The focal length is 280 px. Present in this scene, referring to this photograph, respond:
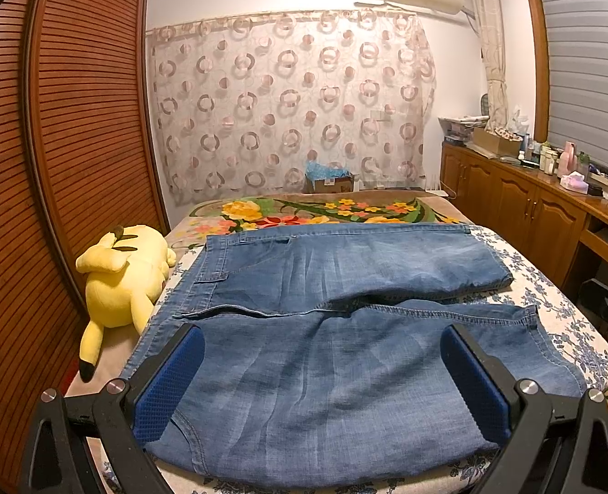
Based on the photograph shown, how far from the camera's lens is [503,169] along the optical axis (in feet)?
4.577

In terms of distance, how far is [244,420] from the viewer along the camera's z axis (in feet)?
0.716

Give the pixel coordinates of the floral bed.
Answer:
(570, 330)

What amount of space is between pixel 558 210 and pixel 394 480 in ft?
4.956

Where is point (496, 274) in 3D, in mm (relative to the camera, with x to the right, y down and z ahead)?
(306, 44, 376)

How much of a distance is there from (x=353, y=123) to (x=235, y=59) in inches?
40.74

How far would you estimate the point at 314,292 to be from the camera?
0.390 m

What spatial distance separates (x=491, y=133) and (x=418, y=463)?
200.5cm

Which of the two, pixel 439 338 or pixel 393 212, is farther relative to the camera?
pixel 393 212

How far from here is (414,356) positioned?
0.267 metres

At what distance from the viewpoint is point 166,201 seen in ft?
7.166

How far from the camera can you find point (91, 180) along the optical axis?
28.86 inches

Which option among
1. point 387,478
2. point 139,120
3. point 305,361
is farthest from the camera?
point 139,120

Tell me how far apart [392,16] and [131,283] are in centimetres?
236.1

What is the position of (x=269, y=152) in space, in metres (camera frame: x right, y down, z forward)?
(-0.269, -0.715, 2.062)

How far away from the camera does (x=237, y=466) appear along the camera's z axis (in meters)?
0.173

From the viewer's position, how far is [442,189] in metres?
2.184

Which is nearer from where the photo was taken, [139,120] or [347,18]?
[139,120]
